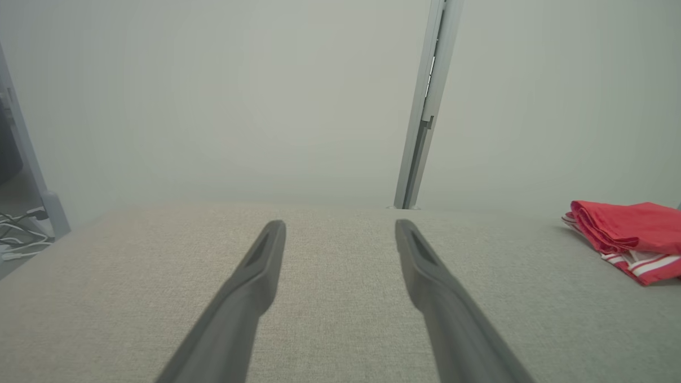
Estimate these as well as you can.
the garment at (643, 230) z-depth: 0.376 m
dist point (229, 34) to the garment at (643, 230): 0.830 m
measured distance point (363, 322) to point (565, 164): 0.867 m
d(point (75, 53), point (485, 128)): 0.976 m
